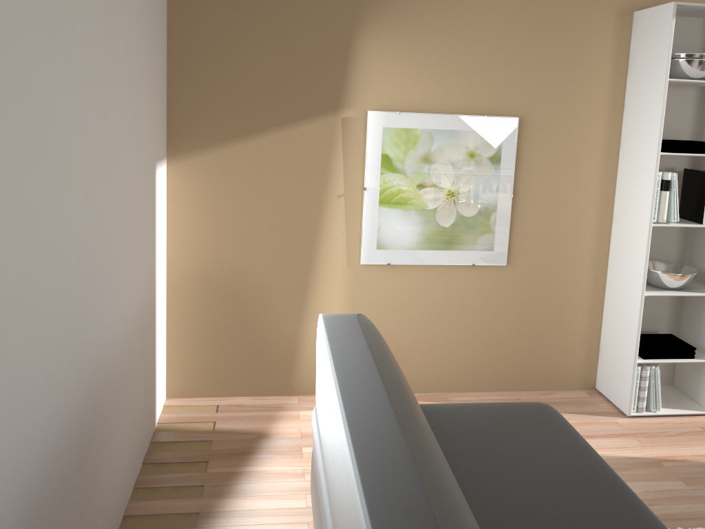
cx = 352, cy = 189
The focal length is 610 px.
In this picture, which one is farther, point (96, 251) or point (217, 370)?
point (217, 370)

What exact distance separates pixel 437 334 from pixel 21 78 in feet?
8.59

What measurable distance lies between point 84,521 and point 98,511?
167mm

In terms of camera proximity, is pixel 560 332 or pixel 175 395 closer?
pixel 175 395

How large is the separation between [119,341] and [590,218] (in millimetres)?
2519

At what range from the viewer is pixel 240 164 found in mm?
3107

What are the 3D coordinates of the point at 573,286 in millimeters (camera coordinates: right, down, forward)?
(1257, 549, 3442)

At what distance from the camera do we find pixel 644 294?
3137mm

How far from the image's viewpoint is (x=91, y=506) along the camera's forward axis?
1.88 metres

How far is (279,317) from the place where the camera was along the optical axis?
10.6 feet

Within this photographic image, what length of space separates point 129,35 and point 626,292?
9.05 feet

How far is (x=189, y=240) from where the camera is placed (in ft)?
10.3

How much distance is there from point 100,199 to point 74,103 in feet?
1.26

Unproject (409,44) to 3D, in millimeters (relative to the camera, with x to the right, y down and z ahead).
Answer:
(297, -750, 3134)

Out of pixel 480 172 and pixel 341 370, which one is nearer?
pixel 341 370

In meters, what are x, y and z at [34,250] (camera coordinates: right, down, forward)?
(-0.72, 0.14, 1.37)

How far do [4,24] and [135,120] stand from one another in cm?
116

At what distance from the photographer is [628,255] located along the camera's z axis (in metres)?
3.25

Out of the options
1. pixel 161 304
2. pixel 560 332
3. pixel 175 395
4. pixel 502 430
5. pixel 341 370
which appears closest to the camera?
pixel 341 370

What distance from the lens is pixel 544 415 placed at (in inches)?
88.6

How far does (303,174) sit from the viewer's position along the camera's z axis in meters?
3.16

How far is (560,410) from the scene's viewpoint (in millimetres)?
3285

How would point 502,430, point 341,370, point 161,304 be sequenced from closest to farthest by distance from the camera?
point 341,370 < point 502,430 < point 161,304
